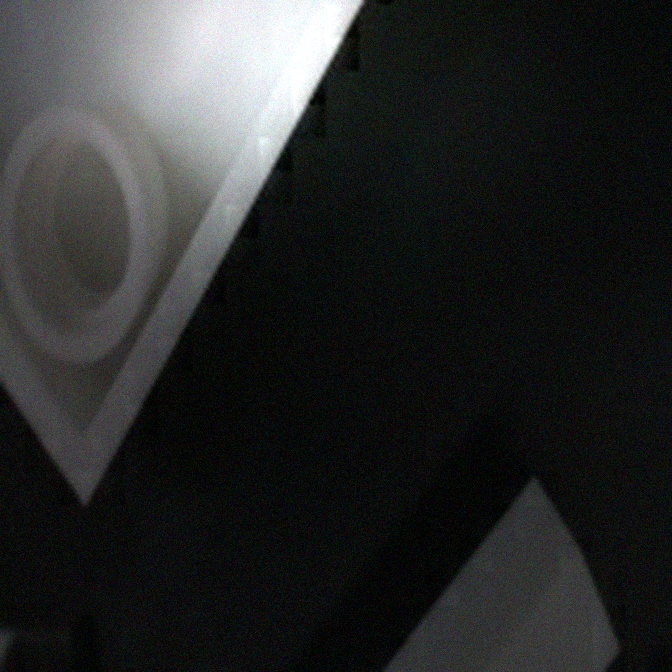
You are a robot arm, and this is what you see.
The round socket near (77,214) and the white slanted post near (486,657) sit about 5 inches from each other.
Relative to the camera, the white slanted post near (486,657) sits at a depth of 7 inches.
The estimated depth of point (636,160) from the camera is 7 inches.
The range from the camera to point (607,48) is 7 inches.
